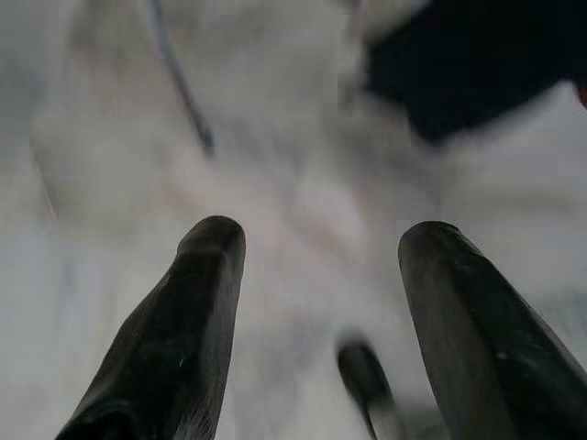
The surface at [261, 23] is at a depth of 87.6cm.
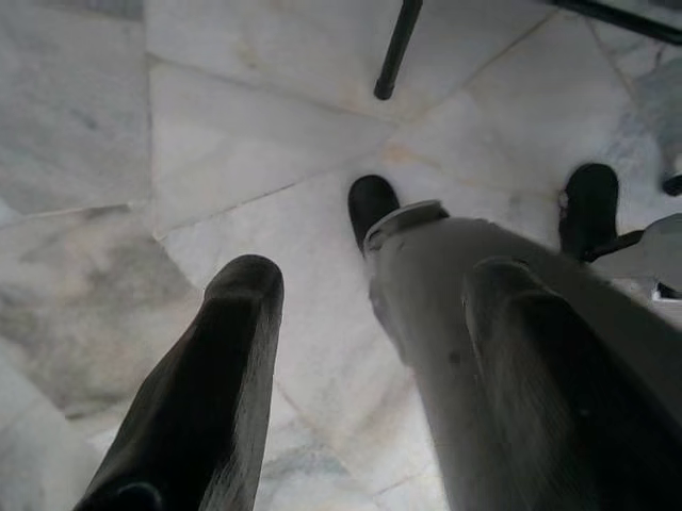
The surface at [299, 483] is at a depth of 68.3cm.
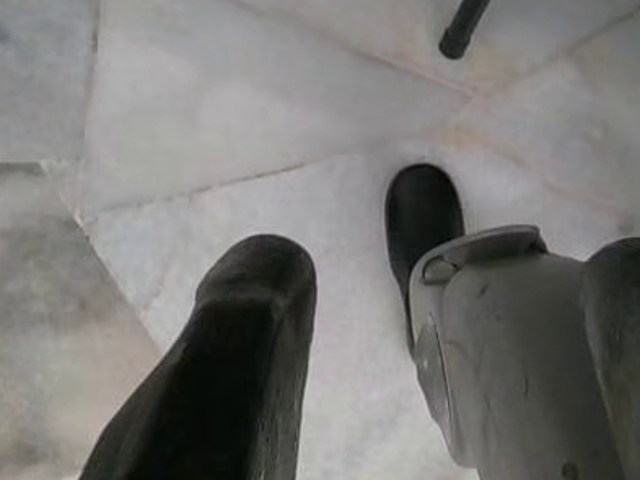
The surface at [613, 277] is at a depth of 9.0cm.
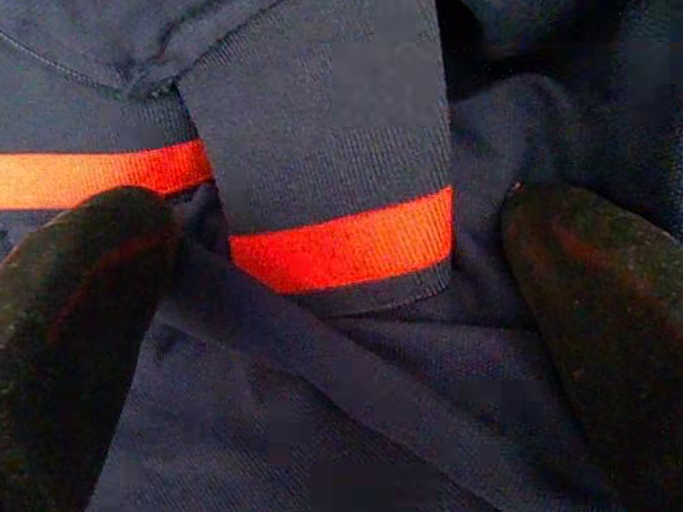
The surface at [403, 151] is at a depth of 9.8cm.
